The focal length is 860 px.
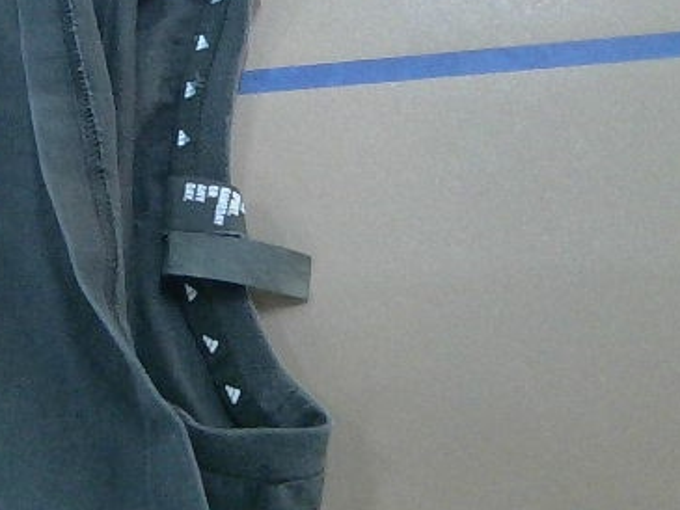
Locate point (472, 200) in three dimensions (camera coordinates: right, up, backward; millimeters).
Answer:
(46, 20, -311)

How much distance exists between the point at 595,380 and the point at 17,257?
203 millimetres

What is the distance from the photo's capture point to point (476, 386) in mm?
296

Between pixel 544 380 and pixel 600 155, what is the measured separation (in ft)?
0.269

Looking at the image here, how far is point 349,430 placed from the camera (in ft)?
0.965

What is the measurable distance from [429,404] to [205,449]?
0.075 m

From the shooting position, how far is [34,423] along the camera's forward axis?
29.1 cm

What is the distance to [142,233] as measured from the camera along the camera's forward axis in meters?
0.307

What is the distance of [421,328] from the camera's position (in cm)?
30.1

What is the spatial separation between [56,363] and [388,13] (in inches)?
7.05

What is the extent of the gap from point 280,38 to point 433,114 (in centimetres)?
6.6

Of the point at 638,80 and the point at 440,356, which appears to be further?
the point at 638,80

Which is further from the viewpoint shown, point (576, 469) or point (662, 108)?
point (662, 108)

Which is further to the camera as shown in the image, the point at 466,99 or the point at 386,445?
the point at 466,99

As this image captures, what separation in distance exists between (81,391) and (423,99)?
16.2 cm

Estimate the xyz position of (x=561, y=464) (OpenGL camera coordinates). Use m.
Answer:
(0.069, -0.066, -0.290)

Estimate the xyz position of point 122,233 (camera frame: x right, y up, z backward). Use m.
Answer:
(-0.076, 0.007, -0.296)

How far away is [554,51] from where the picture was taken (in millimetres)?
323

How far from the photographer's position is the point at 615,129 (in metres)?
0.315

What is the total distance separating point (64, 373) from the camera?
0.295 metres

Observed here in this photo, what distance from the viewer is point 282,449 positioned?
0.928 ft
